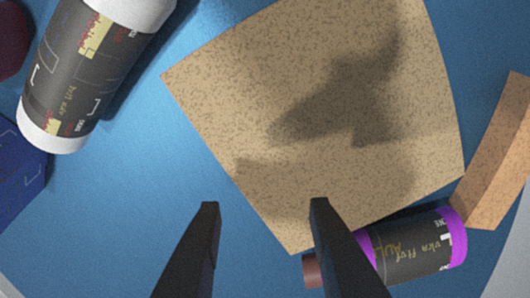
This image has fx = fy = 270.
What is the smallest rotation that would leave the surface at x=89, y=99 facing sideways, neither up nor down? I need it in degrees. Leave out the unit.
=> 34
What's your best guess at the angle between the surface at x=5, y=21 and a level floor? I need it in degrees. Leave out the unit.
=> 85
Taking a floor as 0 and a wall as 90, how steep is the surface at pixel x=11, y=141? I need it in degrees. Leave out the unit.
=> 90
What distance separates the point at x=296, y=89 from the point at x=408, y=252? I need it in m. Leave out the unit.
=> 0.14
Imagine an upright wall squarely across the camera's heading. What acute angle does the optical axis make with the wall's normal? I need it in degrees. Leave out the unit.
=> 63
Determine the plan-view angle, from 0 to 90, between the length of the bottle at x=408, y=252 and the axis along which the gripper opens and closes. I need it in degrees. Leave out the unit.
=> 11
